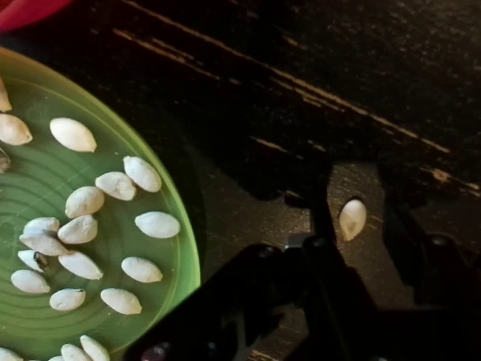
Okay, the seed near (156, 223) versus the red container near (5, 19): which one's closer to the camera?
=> the red container
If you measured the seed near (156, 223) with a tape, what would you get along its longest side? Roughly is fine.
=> around 20 mm
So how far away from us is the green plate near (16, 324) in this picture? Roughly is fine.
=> around 191 mm
